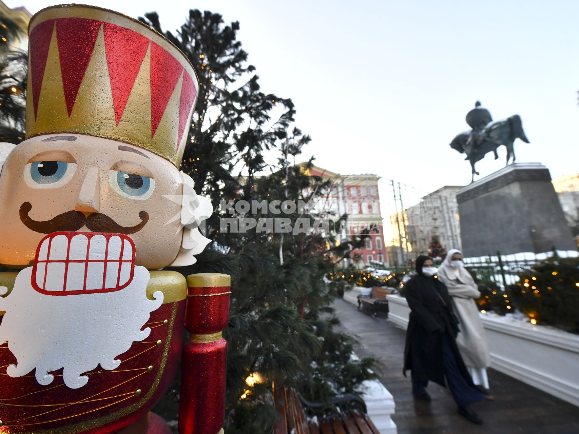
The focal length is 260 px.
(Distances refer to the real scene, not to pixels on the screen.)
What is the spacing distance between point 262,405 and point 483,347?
3.06m

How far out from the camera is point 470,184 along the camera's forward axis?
9264 millimetres

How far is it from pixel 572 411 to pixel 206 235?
4516 mm

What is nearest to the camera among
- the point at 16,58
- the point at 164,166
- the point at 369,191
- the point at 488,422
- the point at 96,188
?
the point at 96,188

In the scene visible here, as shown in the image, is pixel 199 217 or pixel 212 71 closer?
pixel 199 217

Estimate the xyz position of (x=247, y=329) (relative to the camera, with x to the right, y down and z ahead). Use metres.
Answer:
(-0.23, 0.62, 1.43)

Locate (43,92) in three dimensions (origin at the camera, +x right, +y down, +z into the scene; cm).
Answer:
(-94, -47, 99)

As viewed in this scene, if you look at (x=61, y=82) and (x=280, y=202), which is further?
(x=280, y=202)

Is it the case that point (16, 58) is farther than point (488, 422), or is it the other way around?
point (488, 422)

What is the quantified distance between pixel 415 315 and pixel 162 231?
11.2 ft

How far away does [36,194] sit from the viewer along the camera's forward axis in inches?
33.6

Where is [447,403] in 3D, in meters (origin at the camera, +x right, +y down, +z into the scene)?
(2.01, 2.38, 3.31)

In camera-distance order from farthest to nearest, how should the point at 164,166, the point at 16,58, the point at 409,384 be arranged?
the point at 409,384 → the point at 16,58 → the point at 164,166

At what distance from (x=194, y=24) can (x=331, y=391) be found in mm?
3698

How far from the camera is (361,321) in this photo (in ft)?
26.5

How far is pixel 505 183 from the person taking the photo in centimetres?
766

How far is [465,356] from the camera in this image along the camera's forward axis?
11.2 ft

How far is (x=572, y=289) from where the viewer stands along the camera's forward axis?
343 centimetres

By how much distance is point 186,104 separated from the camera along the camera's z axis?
4.06ft

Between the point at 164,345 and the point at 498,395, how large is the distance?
451 centimetres

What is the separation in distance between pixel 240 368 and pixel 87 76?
1.62 metres

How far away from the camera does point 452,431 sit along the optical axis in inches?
108

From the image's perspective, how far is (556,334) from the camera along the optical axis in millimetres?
3423
